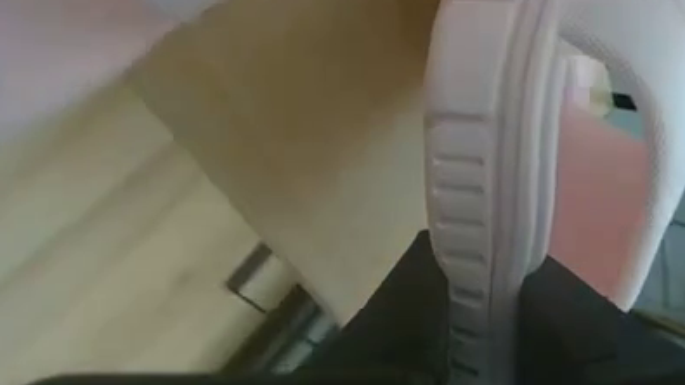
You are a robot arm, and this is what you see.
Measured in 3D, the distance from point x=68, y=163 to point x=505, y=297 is 238 mm.
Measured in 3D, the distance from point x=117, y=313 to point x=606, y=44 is 280 mm.
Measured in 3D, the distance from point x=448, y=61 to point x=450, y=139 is 12 mm.
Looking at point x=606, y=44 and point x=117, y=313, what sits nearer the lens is point x=606, y=44.
